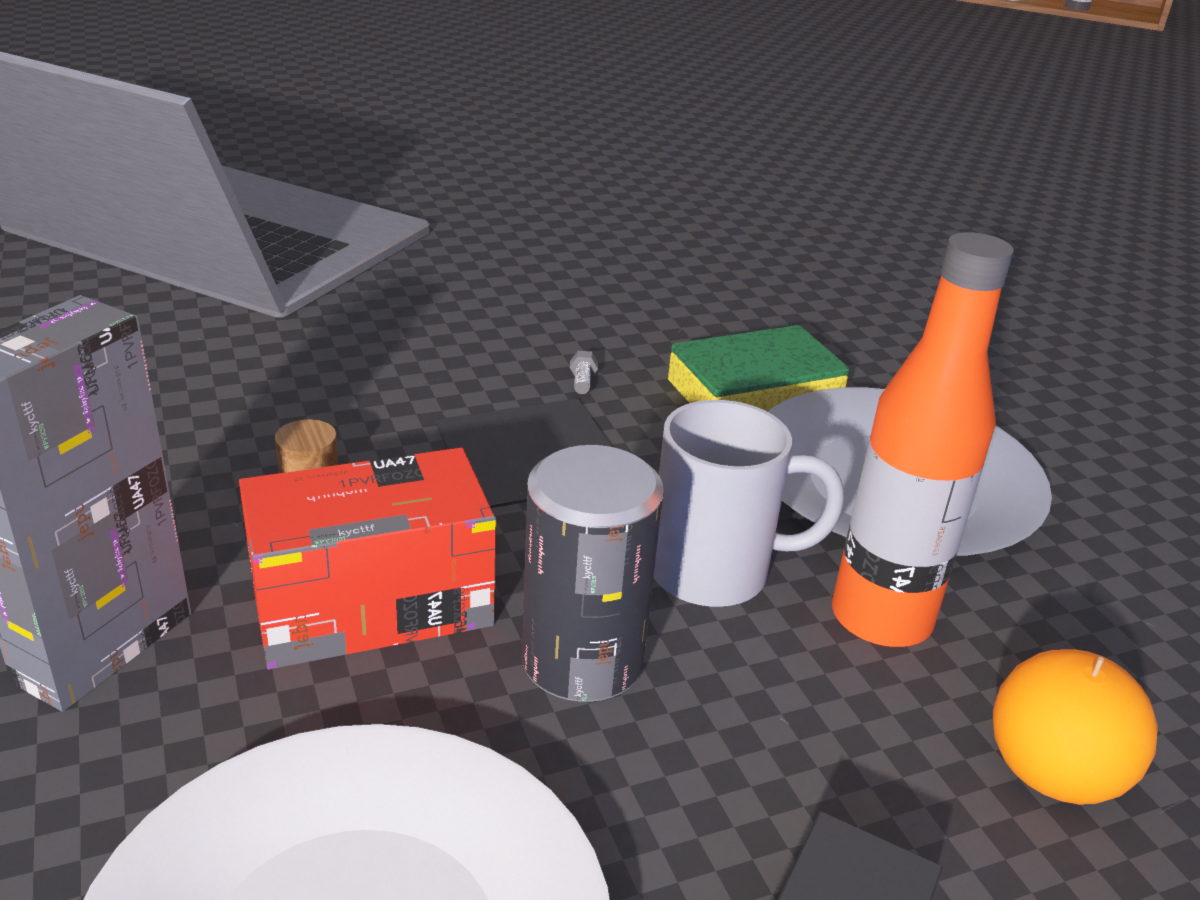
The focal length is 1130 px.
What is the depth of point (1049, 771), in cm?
52.7
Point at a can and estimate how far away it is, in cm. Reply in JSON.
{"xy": [589, 570], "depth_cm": 53.7}
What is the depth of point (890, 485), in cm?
59.1
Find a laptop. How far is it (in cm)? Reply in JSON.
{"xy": [171, 195], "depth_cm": 84.9}
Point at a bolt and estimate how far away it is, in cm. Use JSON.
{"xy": [583, 370], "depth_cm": 85.1}
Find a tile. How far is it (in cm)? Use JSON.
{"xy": [517, 443], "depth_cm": 78.5}
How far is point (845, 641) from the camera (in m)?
0.642
